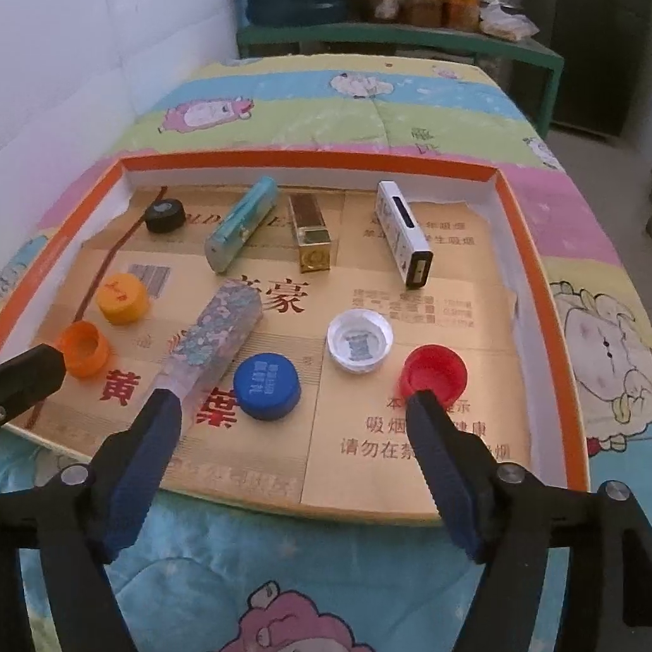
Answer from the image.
Wiping the photo from its right edge toward its left edge, which gets reached sooner, the black cap seen at (164, 214) or the red cap seen at (435, 368)?

the red cap

To nest the black cap seen at (164, 214) onto the red cap seen at (435, 368), which horizontal direction must the black cap seen at (164, 214) move as the camera sees it: right or left?

right

A gripper starting at the camera moves straight at a fixed speed. Which of the black cap seen at (164, 214) or the blue cap seen at (266, 382) takes less time to reach?

the blue cap

